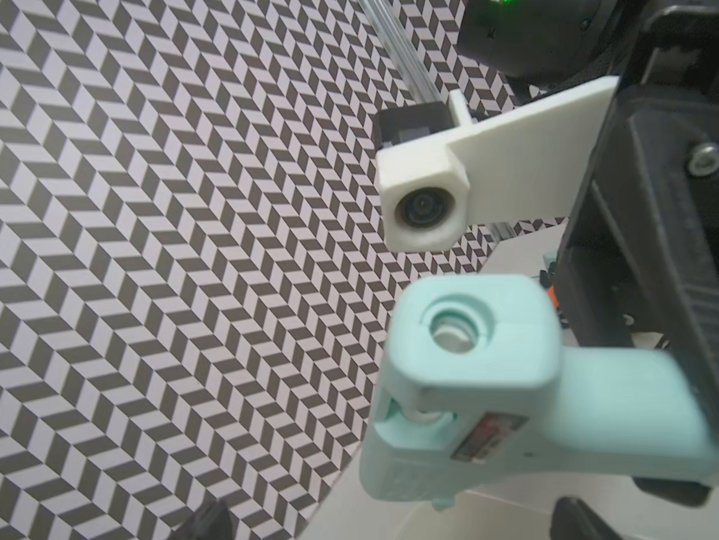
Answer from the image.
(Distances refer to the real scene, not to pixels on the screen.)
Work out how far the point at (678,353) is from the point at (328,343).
0.525 m
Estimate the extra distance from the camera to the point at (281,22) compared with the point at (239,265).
0.081 m
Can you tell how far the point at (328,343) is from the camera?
0.589 m
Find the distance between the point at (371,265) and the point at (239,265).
0.221 m
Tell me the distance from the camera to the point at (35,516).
0.376 m
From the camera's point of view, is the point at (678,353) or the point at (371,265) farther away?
The point at (371,265)
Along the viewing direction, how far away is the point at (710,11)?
0.103 m
